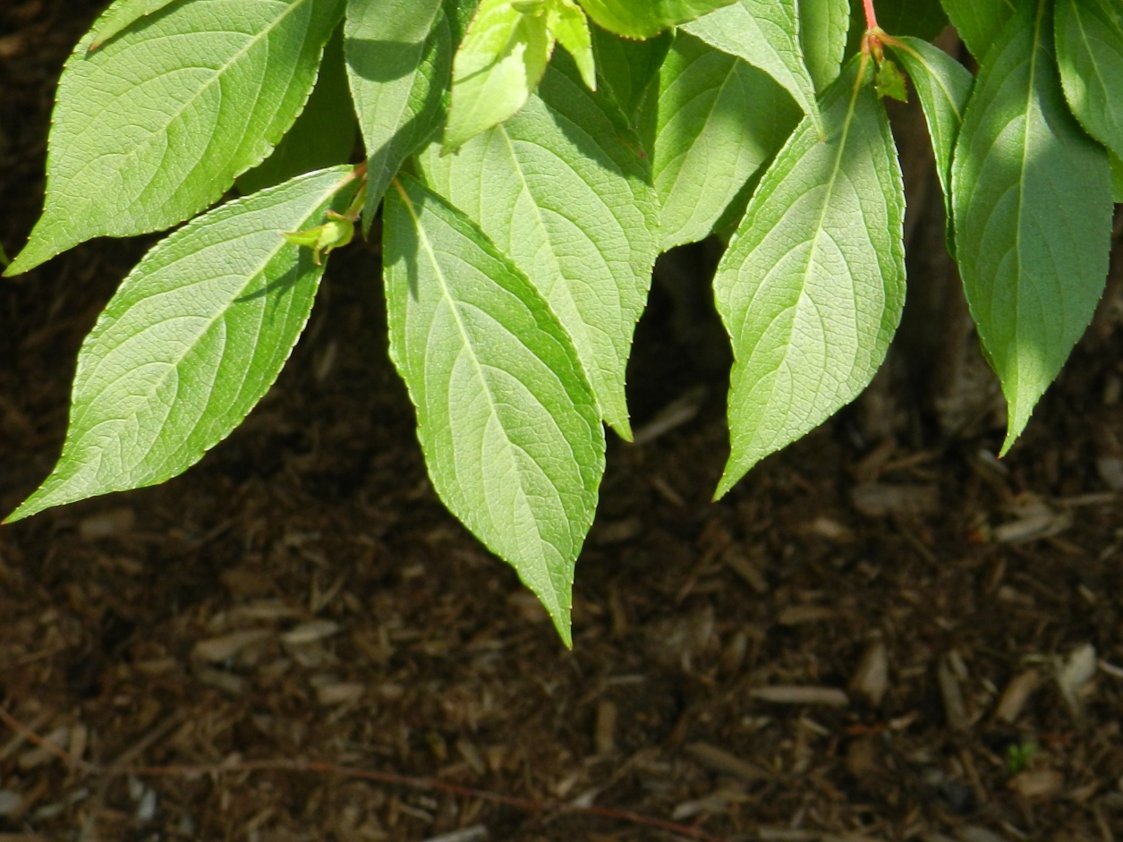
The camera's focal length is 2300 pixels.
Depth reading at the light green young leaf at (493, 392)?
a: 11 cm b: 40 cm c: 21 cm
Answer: b: 40 cm
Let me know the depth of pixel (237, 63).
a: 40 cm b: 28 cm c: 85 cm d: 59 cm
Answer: a: 40 cm
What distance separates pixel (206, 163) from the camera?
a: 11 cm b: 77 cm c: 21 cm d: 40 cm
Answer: d: 40 cm
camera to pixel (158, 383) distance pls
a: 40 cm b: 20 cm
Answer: a: 40 cm
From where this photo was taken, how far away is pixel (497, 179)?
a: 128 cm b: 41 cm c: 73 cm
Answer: b: 41 cm
